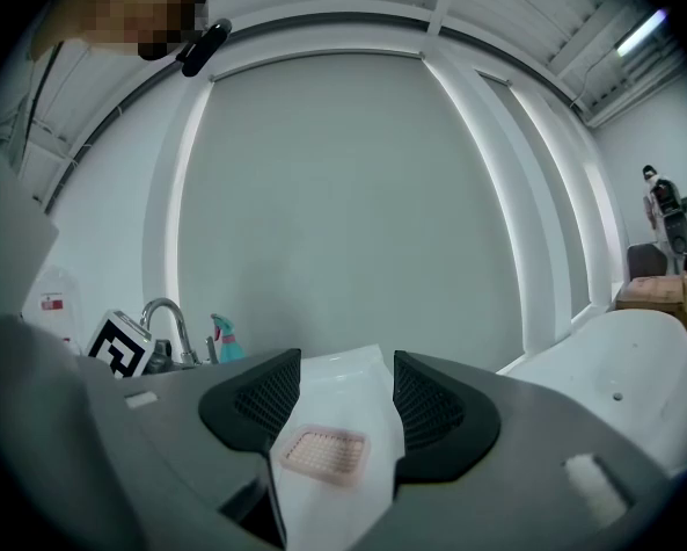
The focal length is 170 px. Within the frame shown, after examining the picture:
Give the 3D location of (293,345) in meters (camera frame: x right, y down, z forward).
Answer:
(-0.178, 0.249, 0.594)

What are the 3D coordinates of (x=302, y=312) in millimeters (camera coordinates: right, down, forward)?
(-143, 131, 604)

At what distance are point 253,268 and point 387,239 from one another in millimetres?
511

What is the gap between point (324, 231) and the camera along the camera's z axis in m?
0.626

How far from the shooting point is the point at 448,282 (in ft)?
2.070

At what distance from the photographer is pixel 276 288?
60.7 cm

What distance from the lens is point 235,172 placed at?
2.070 feet

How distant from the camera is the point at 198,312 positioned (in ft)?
1.940

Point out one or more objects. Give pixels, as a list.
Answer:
- soap dish (320, 454)

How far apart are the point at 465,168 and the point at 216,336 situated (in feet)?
3.867

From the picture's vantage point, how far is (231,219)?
618 millimetres

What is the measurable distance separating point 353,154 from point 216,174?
0.628 m

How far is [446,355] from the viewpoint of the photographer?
61.4cm

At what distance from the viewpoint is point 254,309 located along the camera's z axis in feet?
1.968

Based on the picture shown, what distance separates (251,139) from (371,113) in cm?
59.4
